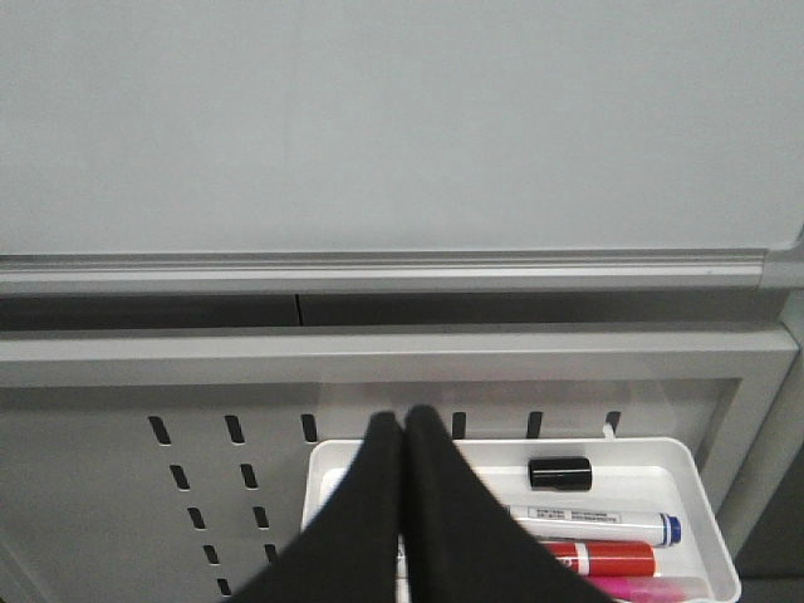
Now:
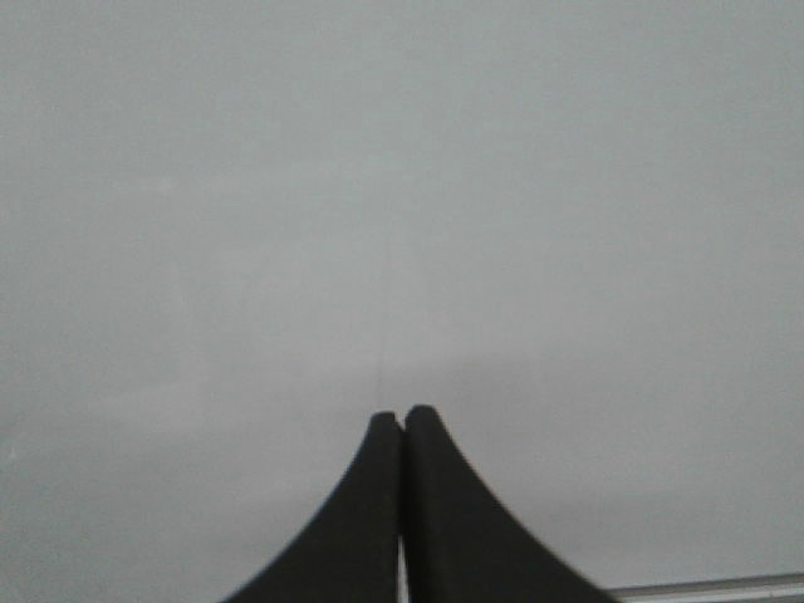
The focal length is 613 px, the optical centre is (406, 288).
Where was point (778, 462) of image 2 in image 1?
[766, 101]
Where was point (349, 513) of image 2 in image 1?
on the gripper
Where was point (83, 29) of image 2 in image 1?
out of view
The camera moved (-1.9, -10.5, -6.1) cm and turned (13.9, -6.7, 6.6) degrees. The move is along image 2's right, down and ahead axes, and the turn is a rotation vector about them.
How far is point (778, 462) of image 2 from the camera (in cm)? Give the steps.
In image 1: (766, 101)
Lens distortion: small
With the camera's turn undone = (766, 101) rotated by (-13.9, 6.7, -6.6) degrees = (830, 202)
Shift in y = 202 − 462 = -260 px
Pixels from centre = 202 − 288 = -86 px
Depth = (focal length × move down − pixels from centre × move ahead) / shift = (613 × (-10.5) − (-86) × (-6.1)) / (-260) = (-6436.5 − 524.6) / (-260) = -6961.1 / (-260) = 26.8 cm
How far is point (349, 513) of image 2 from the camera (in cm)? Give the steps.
In image 1: it moves with the camera, so can't triangulate
Depth by eye ≈ 7.9 cm
